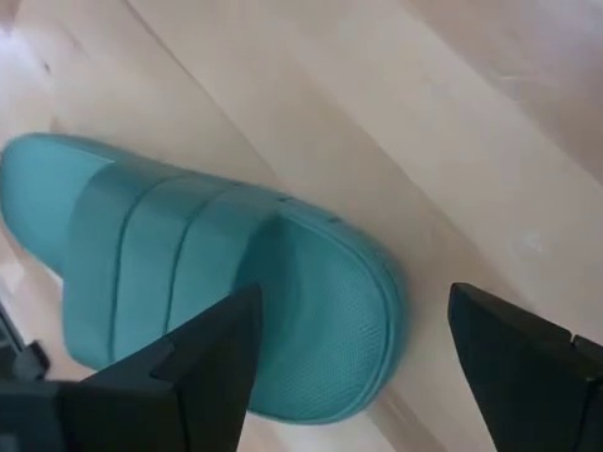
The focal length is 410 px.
(1) Does the point at (368,296) fall at a range of less than 20 cm from the camera? Answer yes or no.
Solution: Yes.
(2) I want to know how far the point at (521,91) is from the point at (89,222). No need to be exact.
Solution: 17 cm.
(3) How far away from the viewer does the point at (93,322) sit? No need to be exact.
Solution: 18 cm.
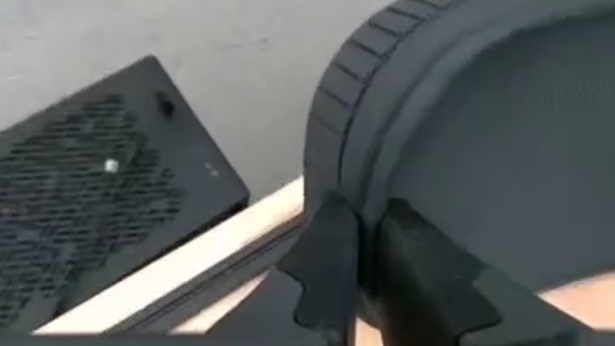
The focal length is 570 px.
(4) Does the point at (375,266) fall at a range of less than 15 cm from the camera? Answer yes or no.
Solution: Yes.
(5) I want to know how far the point at (308,74) is from the point at (447,273). No need to be exact.
Solution: 143 cm.
(6) How far away from the viewer does the point at (137,331) sit? No need to be exact.
Solution: 39 cm.
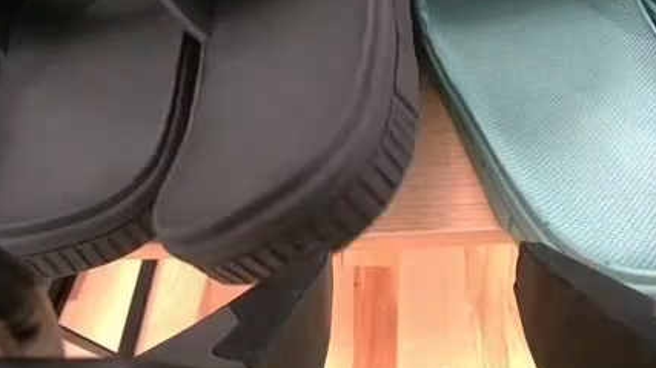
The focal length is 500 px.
(7) Does the point at (581,60) fall at a range of less than 10 cm from the camera? Answer yes or no.
Solution: No.
(8) I want to know how far the point at (500,186) is from the point at (326,319). No need to be exact.
Solution: 10 cm.
(9) How far away from the viewer does the point at (563,312) sit? No need to be exact.
Solution: 8 cm.
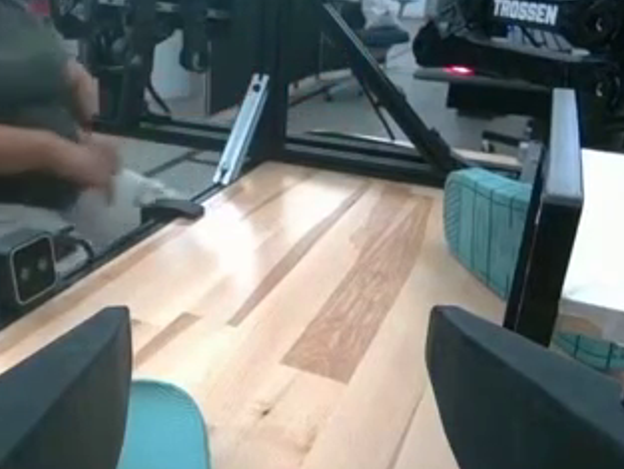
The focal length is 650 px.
(10) Does the point at (156,454) fall at a range of less than 17 cm from the camera? Answer yes or no.
Solution: No.
(11) I want to know how far the point at (345,30) is from the point at (132,110). No need to be exact.
Solution: 34 cm.
(12) How far away from the viewer does the point at (132,110) sit? No need to be exact.
Solution: 89 cm.
